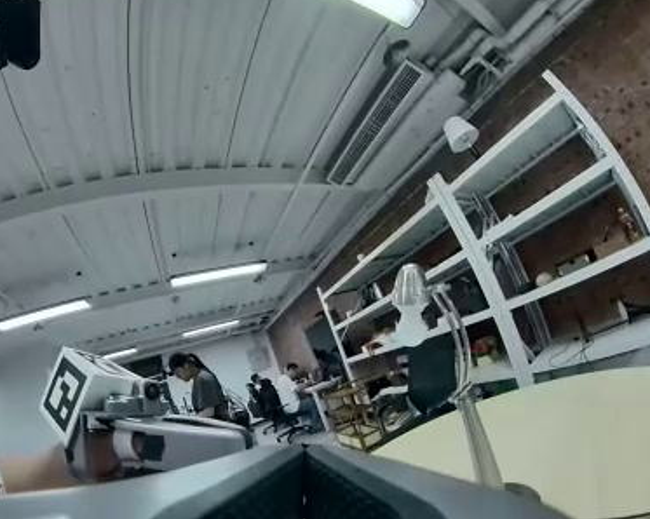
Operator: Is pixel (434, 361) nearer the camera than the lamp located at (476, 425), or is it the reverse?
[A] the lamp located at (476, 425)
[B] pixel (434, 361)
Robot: A
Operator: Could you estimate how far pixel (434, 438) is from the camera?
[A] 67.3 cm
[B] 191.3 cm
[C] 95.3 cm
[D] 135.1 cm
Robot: A
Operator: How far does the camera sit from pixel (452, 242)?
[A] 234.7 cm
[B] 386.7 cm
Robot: A
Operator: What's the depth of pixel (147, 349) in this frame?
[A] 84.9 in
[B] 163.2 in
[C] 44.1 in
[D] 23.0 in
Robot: B
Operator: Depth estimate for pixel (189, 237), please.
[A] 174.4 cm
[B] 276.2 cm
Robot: B
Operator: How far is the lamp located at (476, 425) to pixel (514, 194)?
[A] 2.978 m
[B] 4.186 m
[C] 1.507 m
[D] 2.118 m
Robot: D
